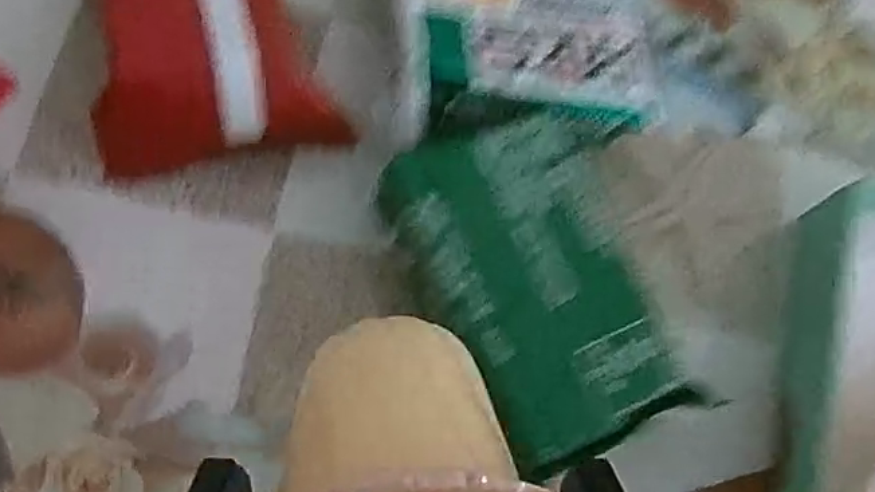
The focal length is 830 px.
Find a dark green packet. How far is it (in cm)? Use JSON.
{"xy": [502, 228], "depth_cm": 17.2}
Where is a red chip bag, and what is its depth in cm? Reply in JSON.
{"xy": [203, 52], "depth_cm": 17.1}
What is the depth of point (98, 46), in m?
0.198
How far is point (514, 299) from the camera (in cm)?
16.8
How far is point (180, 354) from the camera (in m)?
0.179
